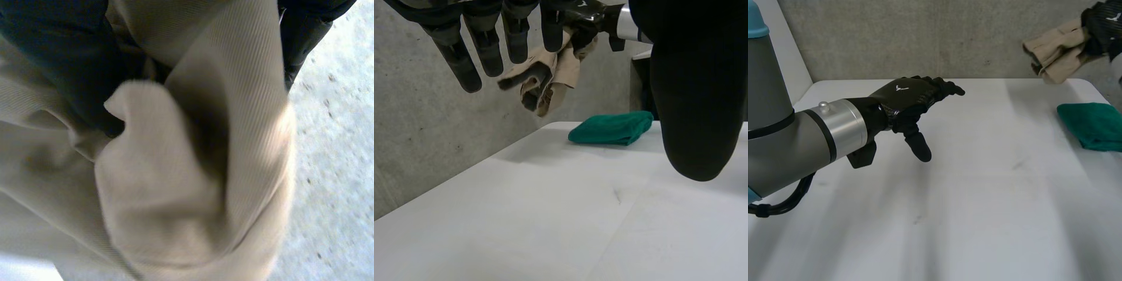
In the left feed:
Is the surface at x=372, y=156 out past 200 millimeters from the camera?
Yes.
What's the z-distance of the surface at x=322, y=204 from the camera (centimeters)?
42.2 centimeters.
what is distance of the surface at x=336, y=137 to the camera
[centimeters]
44.5 centimeters.
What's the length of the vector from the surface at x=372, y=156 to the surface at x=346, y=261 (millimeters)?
199 millimeters.
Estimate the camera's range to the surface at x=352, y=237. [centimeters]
40.9 centimeters.
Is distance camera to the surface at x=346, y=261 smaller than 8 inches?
No.
